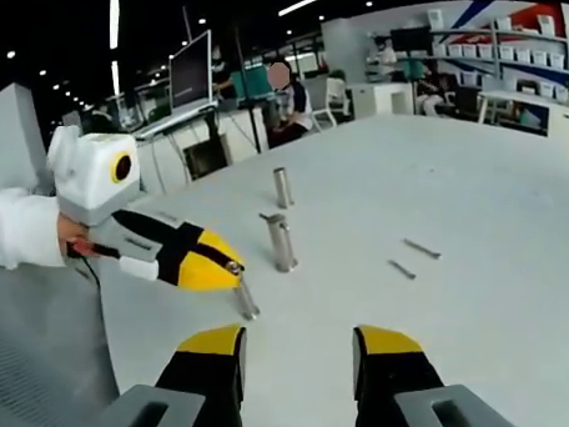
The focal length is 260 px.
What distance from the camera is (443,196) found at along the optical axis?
1.207 feet

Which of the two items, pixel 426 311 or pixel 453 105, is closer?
pixel 426 311

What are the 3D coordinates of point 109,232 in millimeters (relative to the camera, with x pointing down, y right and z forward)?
(16, -142, 181)

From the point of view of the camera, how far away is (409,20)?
3877 mm

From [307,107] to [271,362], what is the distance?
97.26 inches

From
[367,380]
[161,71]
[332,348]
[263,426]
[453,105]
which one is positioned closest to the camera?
[367,380]

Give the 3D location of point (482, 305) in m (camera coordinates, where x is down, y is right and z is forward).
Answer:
(0.086, 0.183, 0.185)

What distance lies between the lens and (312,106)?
2594 millimetres

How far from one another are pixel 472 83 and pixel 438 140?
4838 mm

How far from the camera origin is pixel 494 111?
317.0cm

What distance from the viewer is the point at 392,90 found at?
3.270m

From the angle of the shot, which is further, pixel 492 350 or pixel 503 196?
pixel 503 196

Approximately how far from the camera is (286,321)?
23.0 centimetres

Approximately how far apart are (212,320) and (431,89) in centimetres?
462.1

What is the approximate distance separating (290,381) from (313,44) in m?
6.131

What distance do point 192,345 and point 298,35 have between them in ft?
19.918

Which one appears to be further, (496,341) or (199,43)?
(199,43)

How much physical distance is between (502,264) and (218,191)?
20.72 inches

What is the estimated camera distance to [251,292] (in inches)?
10.74

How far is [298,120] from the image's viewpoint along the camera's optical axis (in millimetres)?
2384

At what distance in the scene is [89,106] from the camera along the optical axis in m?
3.718

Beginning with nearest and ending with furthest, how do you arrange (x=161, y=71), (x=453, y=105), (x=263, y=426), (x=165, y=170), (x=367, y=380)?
(x=367, y=380) < (x=263, y=426) < (x=165, y=170) < (x=453, y=105) < (x=161, y=71)

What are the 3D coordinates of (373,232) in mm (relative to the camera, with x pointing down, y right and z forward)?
(25, 114, 326)
